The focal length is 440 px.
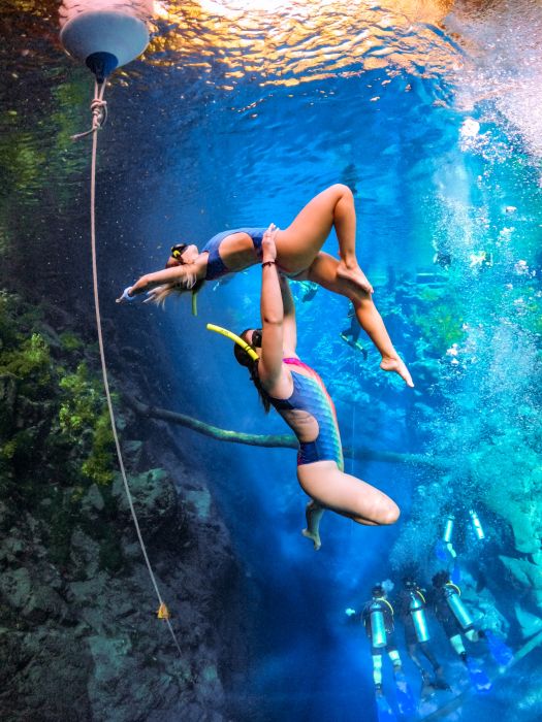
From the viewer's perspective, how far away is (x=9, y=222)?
1325 centimetres

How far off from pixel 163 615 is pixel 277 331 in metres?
2.87

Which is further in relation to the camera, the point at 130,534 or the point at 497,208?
the point at 497,208

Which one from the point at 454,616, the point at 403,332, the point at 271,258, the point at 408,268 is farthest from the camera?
the point at 408,268

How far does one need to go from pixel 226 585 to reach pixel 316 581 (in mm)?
4181

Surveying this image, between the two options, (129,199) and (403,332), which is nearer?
(129,199)

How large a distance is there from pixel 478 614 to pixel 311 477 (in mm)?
12909

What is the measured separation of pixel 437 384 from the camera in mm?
19547

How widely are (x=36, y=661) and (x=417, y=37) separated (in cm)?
1181

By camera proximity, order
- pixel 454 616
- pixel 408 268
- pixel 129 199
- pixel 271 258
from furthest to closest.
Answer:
pixel 408 268 → pixel 129 199 → pixel 454 616 → pixel 271 258

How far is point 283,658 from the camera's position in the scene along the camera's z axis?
10.4 m

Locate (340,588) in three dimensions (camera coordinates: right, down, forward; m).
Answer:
(2.10, 6.92, 13.43)

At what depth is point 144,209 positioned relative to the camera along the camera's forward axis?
1558cm

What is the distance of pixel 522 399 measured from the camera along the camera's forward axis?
18203 millimetres

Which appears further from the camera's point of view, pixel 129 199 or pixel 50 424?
pixel 129 199

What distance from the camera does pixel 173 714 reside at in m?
6.96

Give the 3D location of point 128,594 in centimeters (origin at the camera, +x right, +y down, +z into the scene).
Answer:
(-241, 395, 747)

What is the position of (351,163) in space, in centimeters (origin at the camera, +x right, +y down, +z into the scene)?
(262, -644, 1439)

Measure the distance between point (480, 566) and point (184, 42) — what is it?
15629mm

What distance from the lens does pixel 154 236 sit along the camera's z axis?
1944 cm

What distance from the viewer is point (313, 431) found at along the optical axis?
3.32 m

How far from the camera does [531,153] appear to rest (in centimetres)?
1379

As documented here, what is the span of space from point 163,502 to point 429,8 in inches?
384
